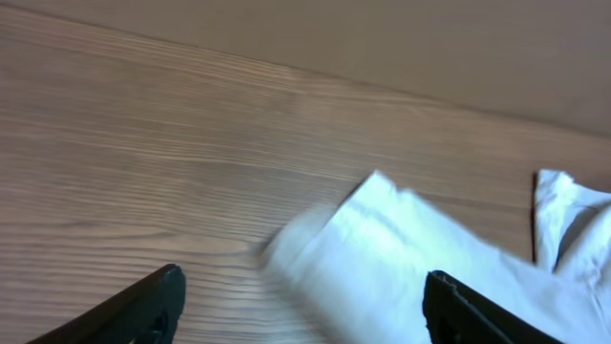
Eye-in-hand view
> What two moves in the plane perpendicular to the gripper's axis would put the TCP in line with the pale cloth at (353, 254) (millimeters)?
51 millimeters right, 156 millimeters down
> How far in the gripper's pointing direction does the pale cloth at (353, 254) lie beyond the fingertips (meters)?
0.193 meters
